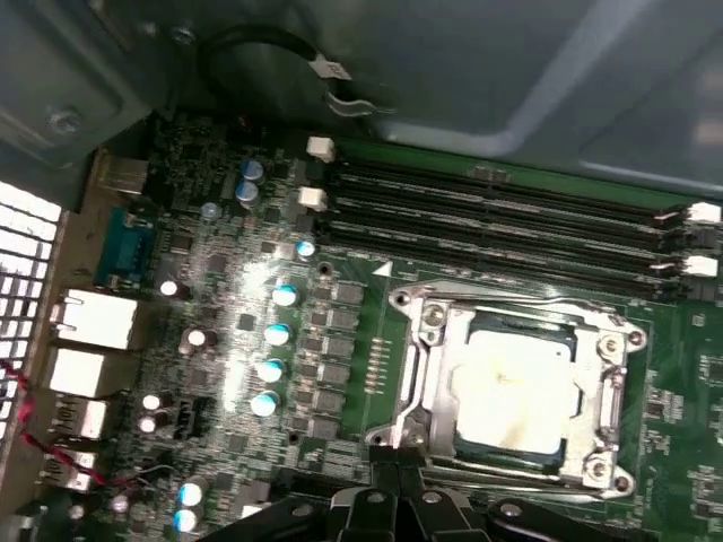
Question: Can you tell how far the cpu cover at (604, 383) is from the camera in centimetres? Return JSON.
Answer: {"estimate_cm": 16.8}

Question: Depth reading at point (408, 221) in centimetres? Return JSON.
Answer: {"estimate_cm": 18.0}

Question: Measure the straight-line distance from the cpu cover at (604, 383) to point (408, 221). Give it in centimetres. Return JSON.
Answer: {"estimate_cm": 9.7}

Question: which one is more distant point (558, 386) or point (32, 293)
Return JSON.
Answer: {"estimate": "point (558, 386)"}

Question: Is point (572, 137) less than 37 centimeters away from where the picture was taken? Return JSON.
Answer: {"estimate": true}

